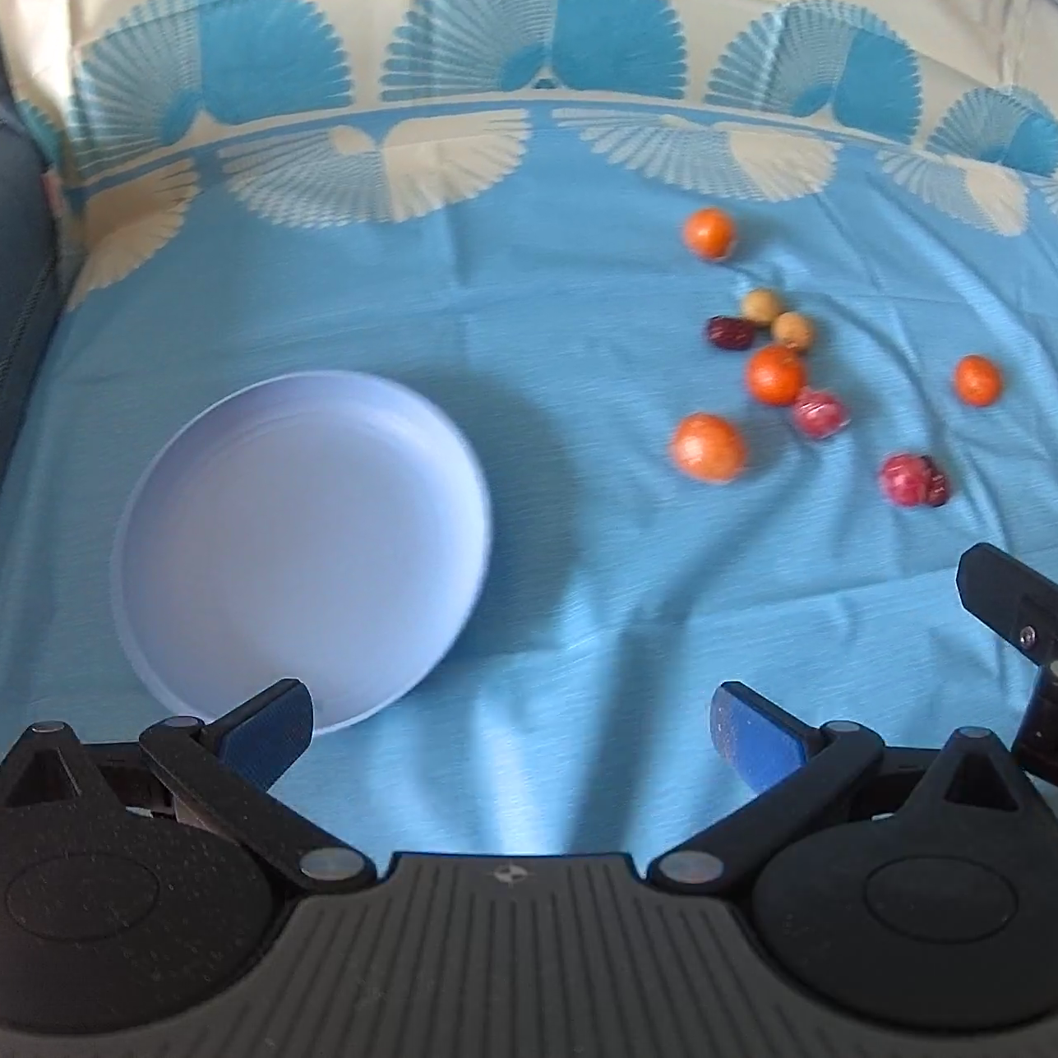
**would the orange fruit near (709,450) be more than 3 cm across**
yes

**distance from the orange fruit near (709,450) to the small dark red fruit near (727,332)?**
10.0 cm

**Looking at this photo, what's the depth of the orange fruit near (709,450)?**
29.6 cm

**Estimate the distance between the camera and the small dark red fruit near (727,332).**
34.3 cm

